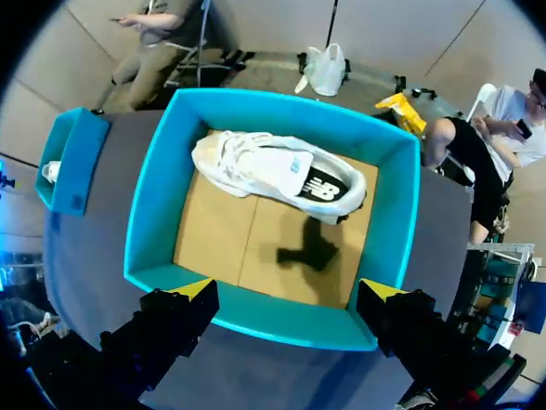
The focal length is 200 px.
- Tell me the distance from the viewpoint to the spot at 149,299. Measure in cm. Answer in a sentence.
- It's 7.0 centimeters away.
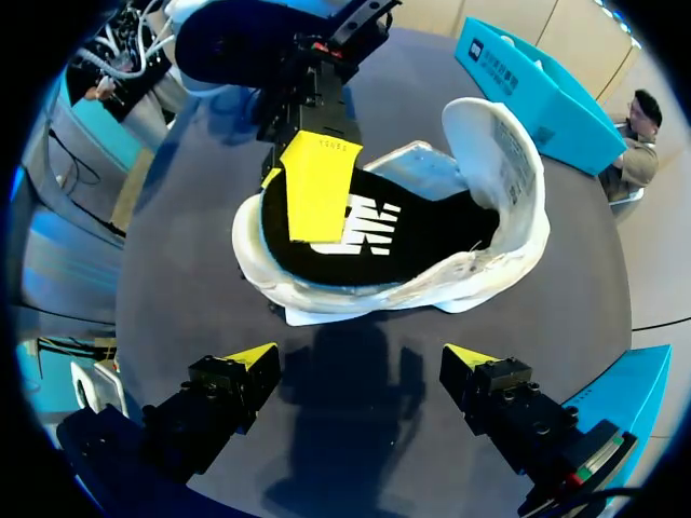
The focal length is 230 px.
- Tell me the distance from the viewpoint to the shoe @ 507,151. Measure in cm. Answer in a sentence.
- It's 7.5 centimeters away.
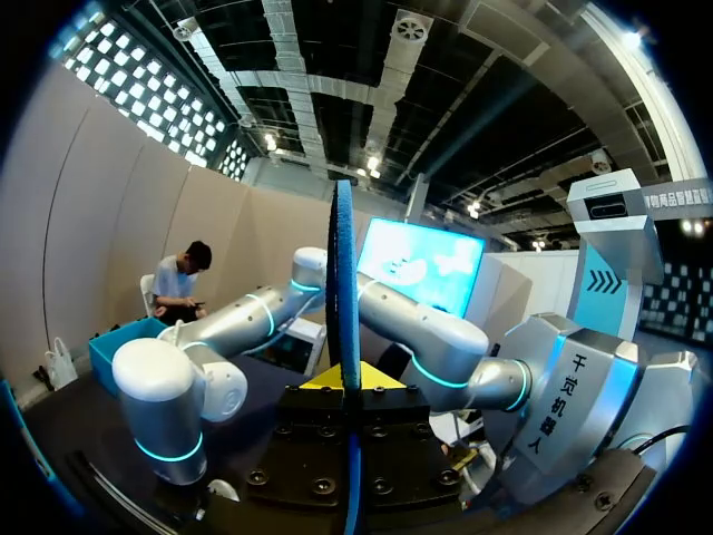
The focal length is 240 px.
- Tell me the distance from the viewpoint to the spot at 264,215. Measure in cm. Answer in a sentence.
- It's 256.0 centimeters away.
